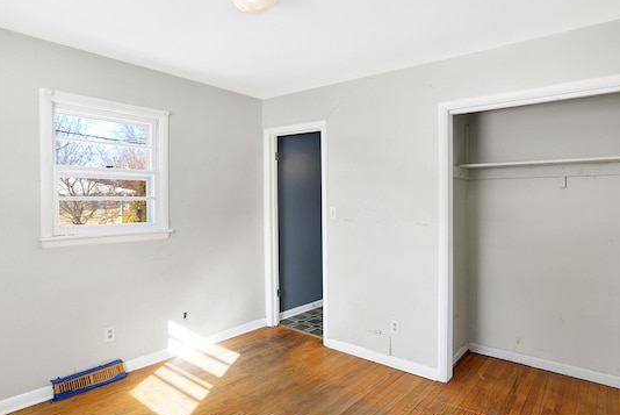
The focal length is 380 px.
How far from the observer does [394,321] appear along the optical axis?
123 inches

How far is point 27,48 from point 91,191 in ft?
3.26

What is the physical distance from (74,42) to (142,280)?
1.78 m

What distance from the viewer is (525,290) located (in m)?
3.10

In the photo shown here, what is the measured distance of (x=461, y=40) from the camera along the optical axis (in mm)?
2554

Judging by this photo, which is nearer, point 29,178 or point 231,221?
point 29,178

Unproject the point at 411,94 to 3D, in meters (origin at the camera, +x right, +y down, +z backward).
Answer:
(0.80, -0.89, -3.02)

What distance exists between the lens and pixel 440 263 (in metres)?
2.84

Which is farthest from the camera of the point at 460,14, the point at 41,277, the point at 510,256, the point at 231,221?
the point at 231,221

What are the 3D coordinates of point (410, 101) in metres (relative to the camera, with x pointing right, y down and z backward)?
(0.80, -0.83, -3.03)

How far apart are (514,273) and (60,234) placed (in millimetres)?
3496

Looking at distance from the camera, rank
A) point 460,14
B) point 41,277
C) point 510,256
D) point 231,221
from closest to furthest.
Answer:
point 460,14 < point 41,277 < point 510,256 < point 231,221

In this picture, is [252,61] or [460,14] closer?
[460,14]

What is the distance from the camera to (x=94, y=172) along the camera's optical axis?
286 cm

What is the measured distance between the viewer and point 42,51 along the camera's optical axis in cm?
262

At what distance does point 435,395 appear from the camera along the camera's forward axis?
8.68 feet

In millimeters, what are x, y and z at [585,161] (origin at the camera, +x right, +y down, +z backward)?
(1959, -329, -2677)

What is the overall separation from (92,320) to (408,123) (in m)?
2.81

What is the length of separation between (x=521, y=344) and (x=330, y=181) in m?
2.12

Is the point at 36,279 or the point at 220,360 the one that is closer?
the point at 36,279

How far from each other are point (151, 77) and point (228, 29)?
1071 mm

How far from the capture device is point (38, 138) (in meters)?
2.61

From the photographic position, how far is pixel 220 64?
3072 mm
